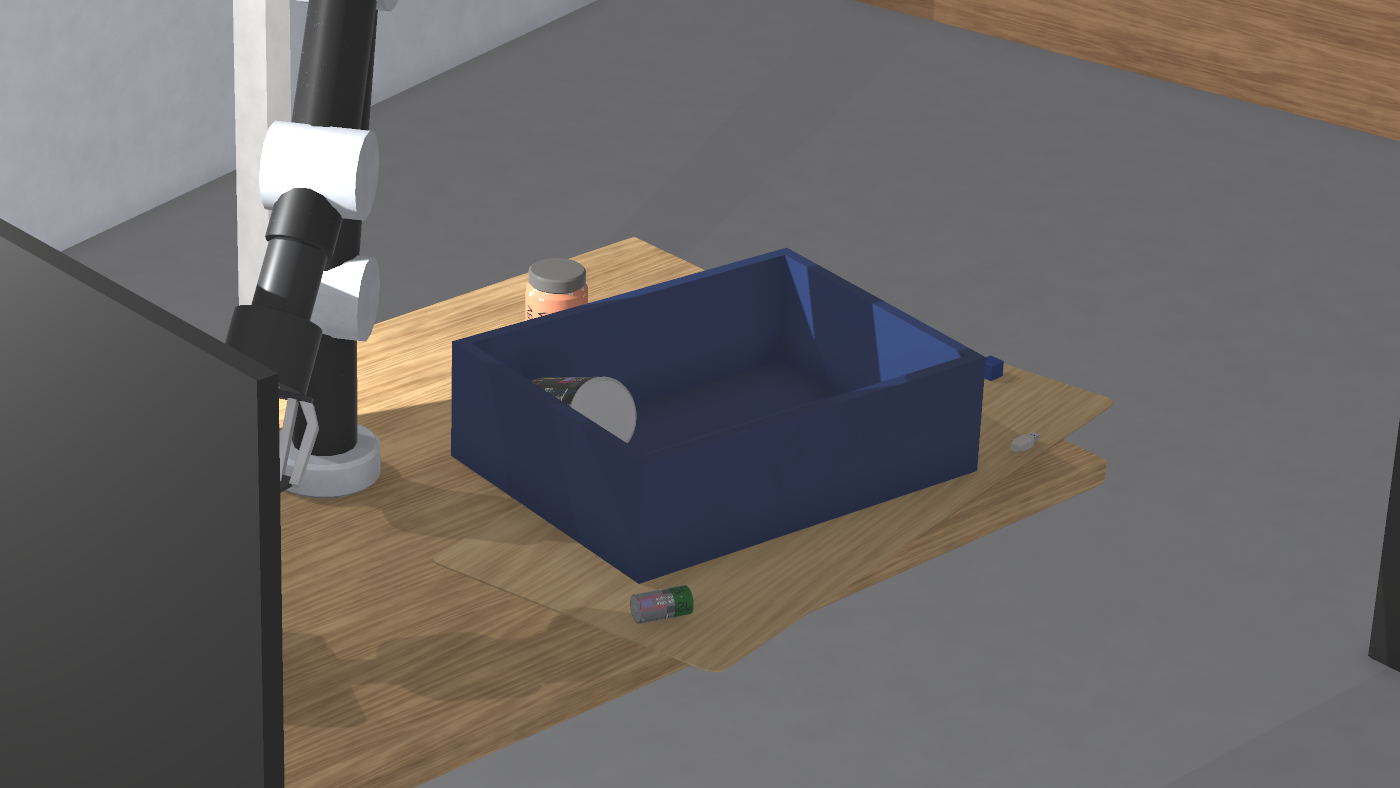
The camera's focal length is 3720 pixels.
In this image, is the cube located at (993, 368) over 30 ft away from the camera?
no

Along the viewing direction, how far away is pixel (292, 425) (feet)?
10.4

Where along the depth axis is the plug located at (1024, 442), counting from the camera (feet)?
11.7

Tell me the distance between the camera and pixel (342, 369). [feet]
11.2

Depth check: which is nearer the camera, pixel (1346, 700) or pixel (616, 531)?
pixel (616, 531)

